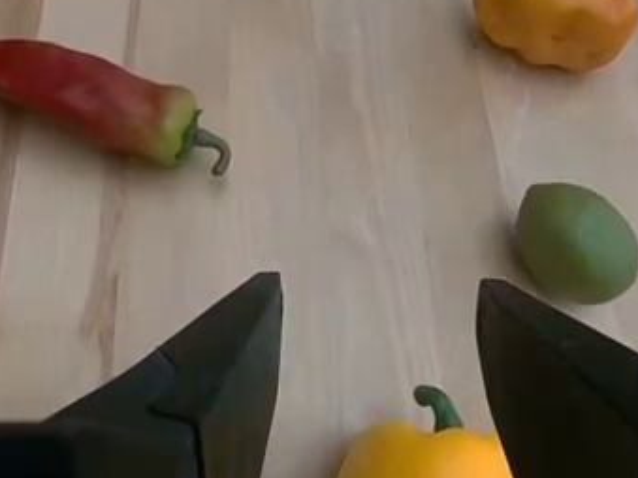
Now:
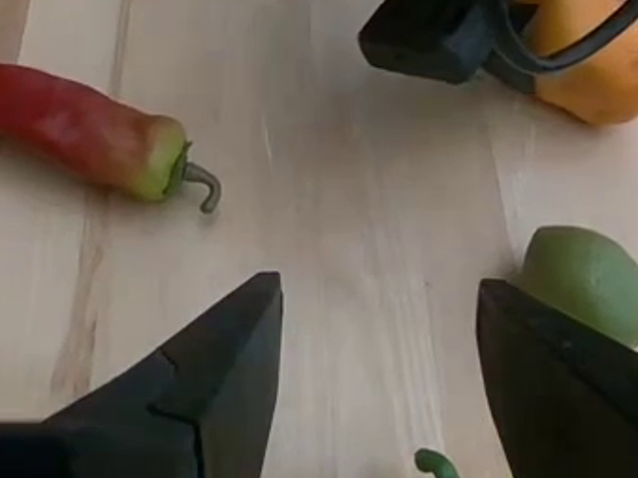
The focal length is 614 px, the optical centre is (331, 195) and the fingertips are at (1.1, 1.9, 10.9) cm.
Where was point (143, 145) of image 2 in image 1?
[157, 113]
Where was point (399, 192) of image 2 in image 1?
[399, 153]
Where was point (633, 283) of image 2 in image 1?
[620, 236]
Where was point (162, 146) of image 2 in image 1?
[175, 113]
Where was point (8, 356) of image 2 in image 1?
[38, 308]
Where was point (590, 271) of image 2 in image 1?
[579, 226]
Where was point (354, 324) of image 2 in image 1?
[358, 276]
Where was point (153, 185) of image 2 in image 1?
[167, 150]
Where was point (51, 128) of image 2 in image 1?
[71, 99]
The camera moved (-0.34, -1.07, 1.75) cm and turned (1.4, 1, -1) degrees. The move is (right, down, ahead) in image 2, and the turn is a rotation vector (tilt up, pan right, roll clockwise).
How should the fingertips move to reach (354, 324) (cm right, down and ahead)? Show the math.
In image 1: (358, 276)
Lens distortion: small
With the camera's turn undone = (358, 276) rotated by (-1.4, -1, 1) degrees = (346, 292)
Parallax in y = 292 − 324 = -32 px
Pixels from centre = 292 − 195 = 97 px
Depth = (focal length × move down − pixels from centre × move ahead) ÷ parallax = (614 × (-1.07) − 97 × 1.75) ÷ (-32) = (-656.98 − 169.75) ÷ (-32) = -826.73 ÷ (-32) = 25.8 cm
Right of the camera = (x − centre x) × depth ÷ focal length = (354 − 331) × 25.8 ÷ 614 = 1.0 cm
Down from the camera = (y − centre y) × depth ÷ focal length = (324 − 195) × 25.8 ÷ 614 = 5.4 cm
From the fingertips = (right, down, depth) − fingertips = (1.0, 5.4, 25.8) − (1.1, 1.9, 10.9) = (-0.1, 3.5, 14.9) cm
Between the fingers? no
